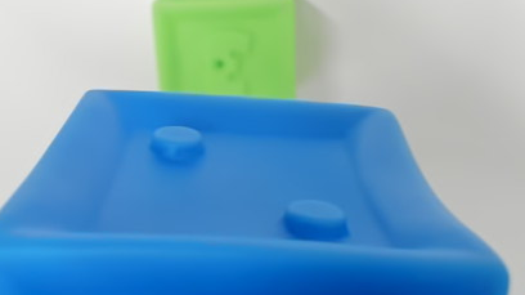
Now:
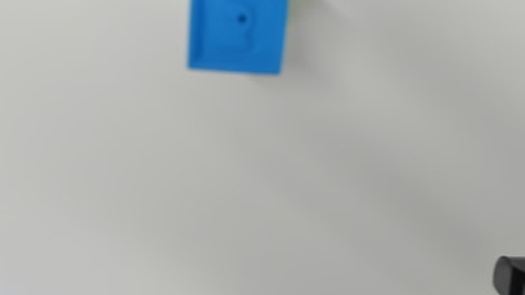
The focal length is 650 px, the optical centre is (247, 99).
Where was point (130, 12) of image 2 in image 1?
[66, 65]
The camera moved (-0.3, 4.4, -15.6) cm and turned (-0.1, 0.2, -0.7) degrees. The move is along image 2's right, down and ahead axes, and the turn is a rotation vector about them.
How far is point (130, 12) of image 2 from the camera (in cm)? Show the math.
Match in image 1: (66, 65)
Lens distortion: small
Corrected for the turn = (66, 65) rotated by (0.1, -0.2, 0.7) degrees = (64, 62)
Parallax in x = 64 − 130 = -66 px
Pixels from centre = 64 − 247 = -183 px
Depth = (focal length × move right − pixels from centre × move ahead) ÷ parallax = (650 × (-0.3) − (-183) × (-15.6)) ÷ (-66) = (-195 − 2854.8) ÷ (-66) = -3049.8 ÷ (-66) = 46.2 cm
